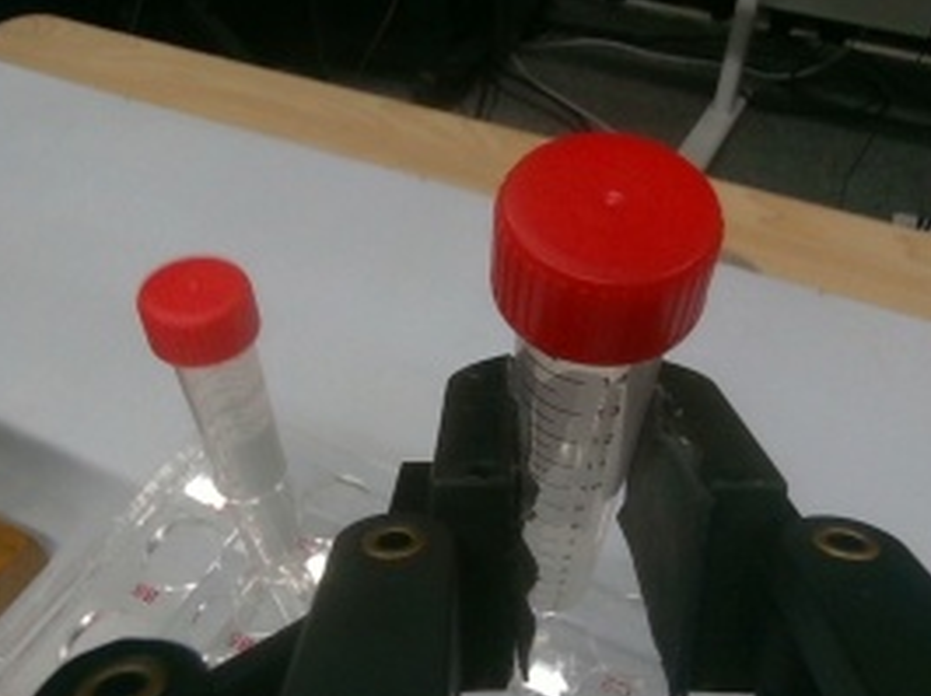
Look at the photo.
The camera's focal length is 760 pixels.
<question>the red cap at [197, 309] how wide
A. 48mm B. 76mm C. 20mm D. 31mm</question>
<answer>C. 20mm</answer>
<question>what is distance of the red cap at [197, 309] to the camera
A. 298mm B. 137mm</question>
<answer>B. 137mm</answer>
